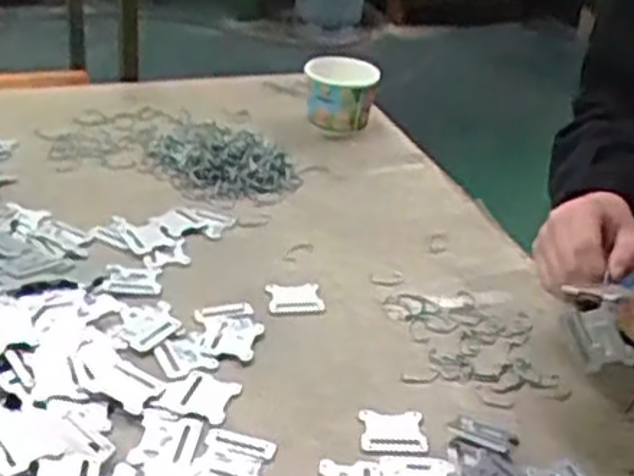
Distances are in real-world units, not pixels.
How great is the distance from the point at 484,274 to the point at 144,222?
1.161 feet

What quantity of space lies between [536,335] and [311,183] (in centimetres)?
33.7

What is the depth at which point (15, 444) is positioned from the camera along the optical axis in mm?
623

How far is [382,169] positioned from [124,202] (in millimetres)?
304

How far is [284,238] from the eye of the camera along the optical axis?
3.084ft

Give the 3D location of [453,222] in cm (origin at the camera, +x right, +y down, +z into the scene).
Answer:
(15.1, -1.7, 99.0)

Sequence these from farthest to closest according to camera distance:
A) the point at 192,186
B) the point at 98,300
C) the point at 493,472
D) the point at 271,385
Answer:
the point at 192,186
the point at 98,300
the point at 271,385
the point at 493,472

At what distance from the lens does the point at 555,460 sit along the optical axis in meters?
0.685

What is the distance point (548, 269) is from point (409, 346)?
17.7 cm

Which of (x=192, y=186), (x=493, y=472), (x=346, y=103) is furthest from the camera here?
(x=346, y=103)

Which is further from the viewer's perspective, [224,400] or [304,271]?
[304,271]

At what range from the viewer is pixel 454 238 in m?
0.968

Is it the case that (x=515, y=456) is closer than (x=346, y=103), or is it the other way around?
(x=515, y=456)

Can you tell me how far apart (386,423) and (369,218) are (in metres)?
0.301

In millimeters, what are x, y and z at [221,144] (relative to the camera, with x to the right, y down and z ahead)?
(-110, -107, 1034)

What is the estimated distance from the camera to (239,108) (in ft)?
3.869

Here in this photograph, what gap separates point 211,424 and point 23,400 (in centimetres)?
13.8

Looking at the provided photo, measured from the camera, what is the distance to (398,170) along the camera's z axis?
1050 millimetres

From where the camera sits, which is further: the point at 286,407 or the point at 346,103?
the point at 346,103

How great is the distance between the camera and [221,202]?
3.235 ft

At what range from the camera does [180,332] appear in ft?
2.568

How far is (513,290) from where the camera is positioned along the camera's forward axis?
2.923 feet

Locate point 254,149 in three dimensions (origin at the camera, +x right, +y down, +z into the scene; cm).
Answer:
(-7.2, -10.2, 103.8)
